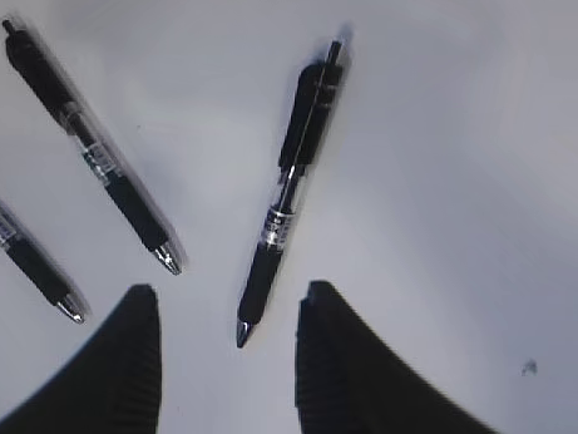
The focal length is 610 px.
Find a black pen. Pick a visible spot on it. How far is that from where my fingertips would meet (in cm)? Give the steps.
Where the fingertips would meet: pixel (223, 301), depth ≈ 12.1 cm
Black pen: pixel (317, 85), depth ≈ 24.2 cm
Ahead = object depth - fingertip depth = 24.2 - 12.1 = 12.1 cm
Right of the fingertips ≈ 3.6 cm
Down from the fingertips ≈ -5.9 cm
Distance = sqrt(ahead^2 + right^2 + down^2) = sqrt(12.1^2 + 3.6^2 + (-5.9)^2) = 13.9 cm
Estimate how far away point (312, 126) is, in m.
0.247
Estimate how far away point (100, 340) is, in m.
0.095
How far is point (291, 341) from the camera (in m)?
0.284
